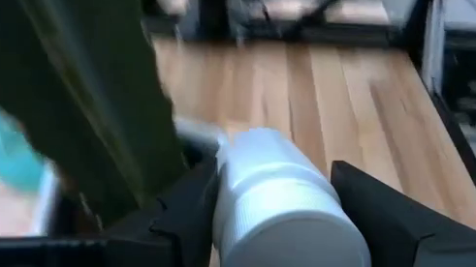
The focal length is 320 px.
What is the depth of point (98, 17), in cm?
11.6
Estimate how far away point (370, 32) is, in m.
0.604
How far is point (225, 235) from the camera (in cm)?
8.0
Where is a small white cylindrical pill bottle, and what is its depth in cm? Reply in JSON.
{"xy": [280, 212], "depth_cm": 7.5}
